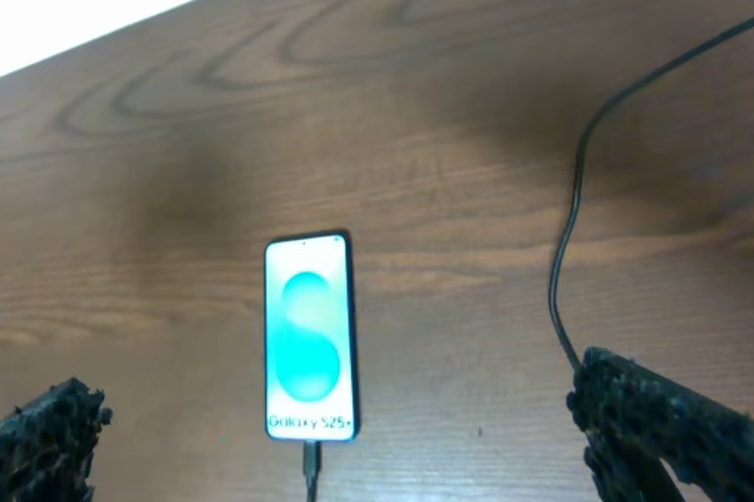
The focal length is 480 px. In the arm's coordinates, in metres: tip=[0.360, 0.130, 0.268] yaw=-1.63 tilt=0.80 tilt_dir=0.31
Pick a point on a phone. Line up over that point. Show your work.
Phone: pixel (311, 384)
Spot straight below the gripper: (453, 393)
Error right in the picture ≈ -0.104 m
Error up in the picture ≈ 0.005 m
Picture right, in the arm's axes = (cos(yaw), sin(yaw)) = (cos(-1.63), sin(-1.63)) = (-0.059, -0.998)
Picture up, in the arm's axes = (-sin(yaw), cos(yaw)) = (0.998, -0.059)
Move = error right × picture right + error up × picture up = -0.104 × (-0.059, -0.998) + 0.005 × (0.998, -0.059) = (0.011, 0.103) m
Goal = tip + move = (0.360, 0.130) + (0.011, 0.103) = (0.371, 0.233) m
Distance to move = √(0.011² + 0.103²) = 0.104 m
Lined up before the move (within 0.02 m)? 0.104 ≥ 0.02, so no
